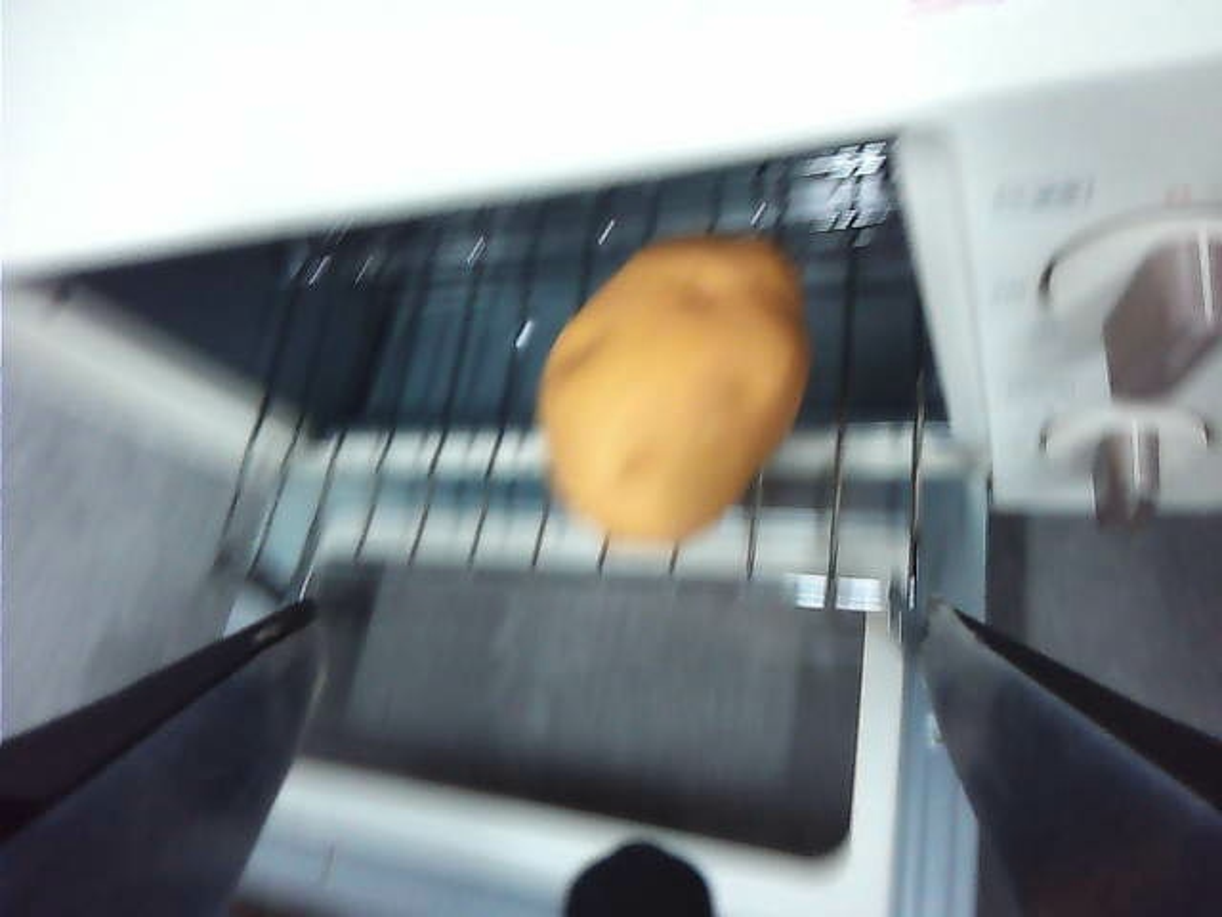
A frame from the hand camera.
Does the potato measure less than 5 centimeters from side to side? True or false?

False

How far does the camera sit from the potato?

The camera is 19.5 centimeters from the potato.

